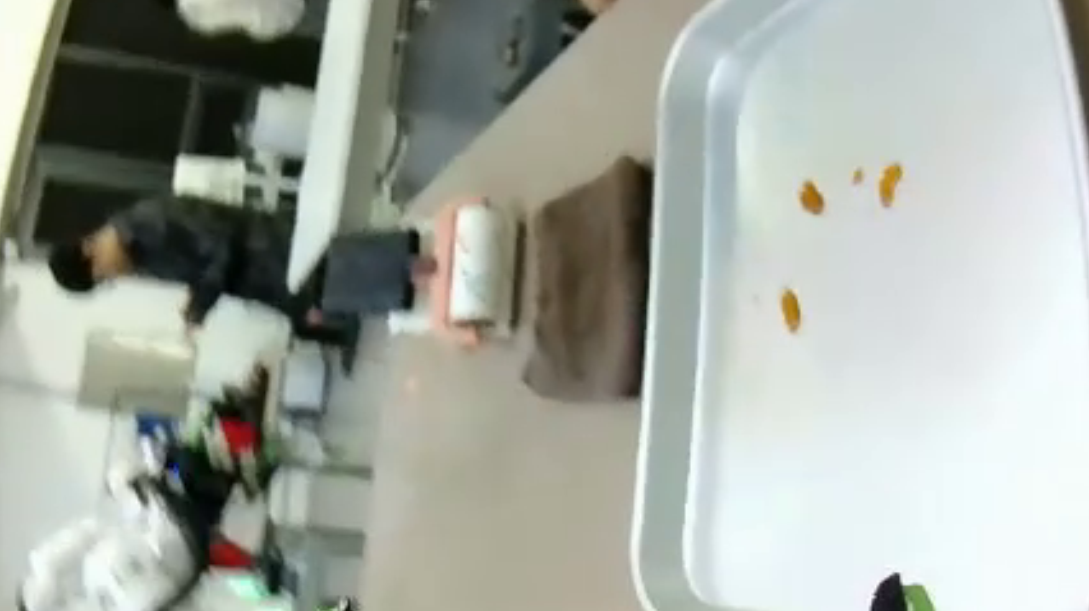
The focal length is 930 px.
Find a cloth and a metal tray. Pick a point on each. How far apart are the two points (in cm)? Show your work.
Cloth: pixel (589, 231), depth ~ 66.0 cm
Metal tray: pixel (919, 433), depth ~ 34.2 cm
Difference in the image plane ~ 14.5 cm
Depth difference = 66.0 - 34.2 = 31.8 cm
Distance = sqrt(difference in the image plane**2 + depth difference**2) = sqrt(14.5**2 + 31.8**2) = 34.9 cm
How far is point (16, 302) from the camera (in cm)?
606.2
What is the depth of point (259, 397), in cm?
243.9
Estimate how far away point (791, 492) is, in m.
0.419
